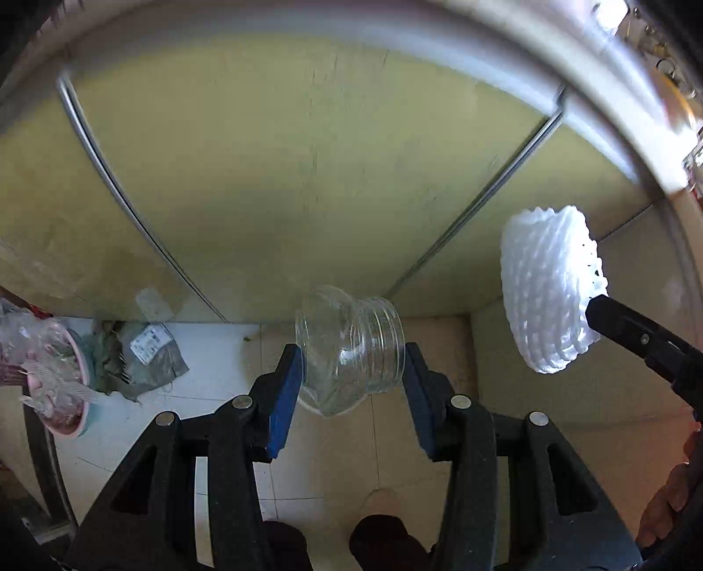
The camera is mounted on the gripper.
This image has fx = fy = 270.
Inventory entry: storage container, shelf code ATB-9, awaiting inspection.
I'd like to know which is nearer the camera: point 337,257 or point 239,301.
point 337,257
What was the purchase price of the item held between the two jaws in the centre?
The photo does not show what that item cost, so its price cannot be determined.
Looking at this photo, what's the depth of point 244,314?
59 cm
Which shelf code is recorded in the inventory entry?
ATB-9
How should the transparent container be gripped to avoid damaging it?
Gently, with light, even pressure.
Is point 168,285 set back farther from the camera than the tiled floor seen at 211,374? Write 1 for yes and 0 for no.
0
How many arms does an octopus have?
Eight arms.
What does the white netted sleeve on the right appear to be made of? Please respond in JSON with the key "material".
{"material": "plastic foam"}
